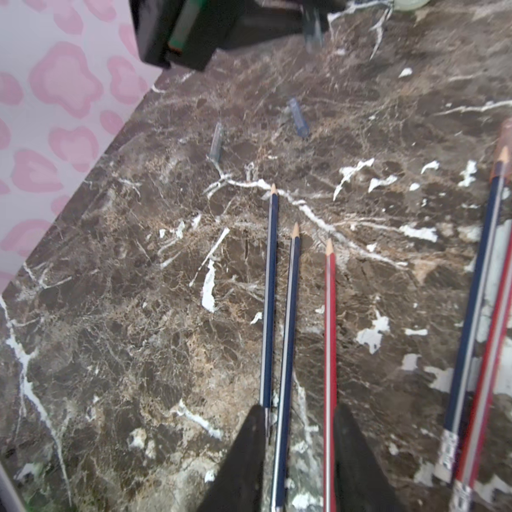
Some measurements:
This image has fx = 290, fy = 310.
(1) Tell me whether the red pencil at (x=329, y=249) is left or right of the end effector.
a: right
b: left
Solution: a
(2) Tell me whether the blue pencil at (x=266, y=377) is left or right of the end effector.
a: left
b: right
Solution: a
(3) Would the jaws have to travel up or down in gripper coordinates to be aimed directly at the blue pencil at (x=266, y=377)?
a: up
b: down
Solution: b
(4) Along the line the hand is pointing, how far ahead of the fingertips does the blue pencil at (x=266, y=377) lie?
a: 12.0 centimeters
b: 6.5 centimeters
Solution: b
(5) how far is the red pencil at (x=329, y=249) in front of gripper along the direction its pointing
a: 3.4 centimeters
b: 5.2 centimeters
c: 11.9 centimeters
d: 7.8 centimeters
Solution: c
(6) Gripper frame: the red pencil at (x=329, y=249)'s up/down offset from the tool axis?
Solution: Up by 0.3 centimeters.
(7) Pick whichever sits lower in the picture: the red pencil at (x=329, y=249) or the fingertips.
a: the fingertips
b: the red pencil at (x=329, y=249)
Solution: a
